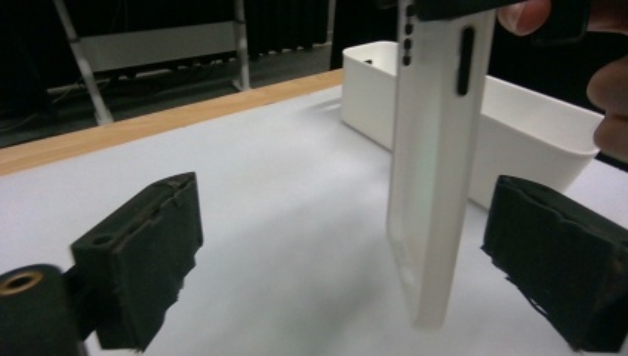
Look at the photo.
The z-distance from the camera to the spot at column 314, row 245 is 27.7 cm.
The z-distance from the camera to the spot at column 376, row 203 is 32.3 cm.
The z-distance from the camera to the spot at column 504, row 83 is 34.6 cm.
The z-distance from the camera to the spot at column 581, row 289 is 6.6 cm.
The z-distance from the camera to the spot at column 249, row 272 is 25.3 cm.
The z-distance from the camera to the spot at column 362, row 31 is 127.7 cm.
